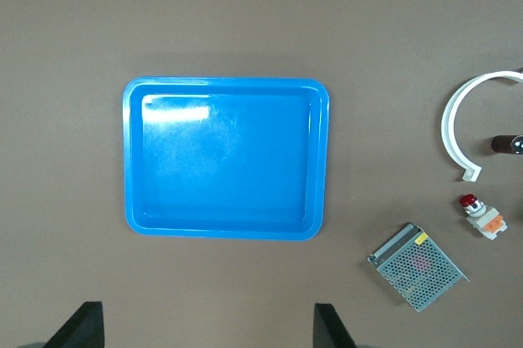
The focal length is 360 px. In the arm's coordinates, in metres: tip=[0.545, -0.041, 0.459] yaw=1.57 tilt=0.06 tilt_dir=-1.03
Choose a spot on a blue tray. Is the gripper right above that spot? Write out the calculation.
Blue tray: at (226, 229)
Spot straight below the gripper: (238, 192)
Offset right in the picture ≈ -0.022 m
Offset up in the picture ≈ -0.061 m
Picture right, in the arm's axes = (cos(yaw), sin(yaw)) = (cos(1.57), sin(1.57)) = (0.001, 1.000)
Picture up, in the arm's axes = (-sin(yaw), cos(yaw)) = (-1.000, 0.001)
Move = offset right × picture right + offset up × picture up = -0.022 × (0.001, 1.000) + (-0.061) × (-1.000, 0.001) = (0.061, -0.022) m
New position = tip + move = (0.545, -0.041) + (0.061, -0.022) = (0.606, -0.063) m
Length of the move = √(0.061² + (-0.022)²) = 0.065 m
Lined up (within 0.02 m)? 0.065 ≥ 0.02, so no
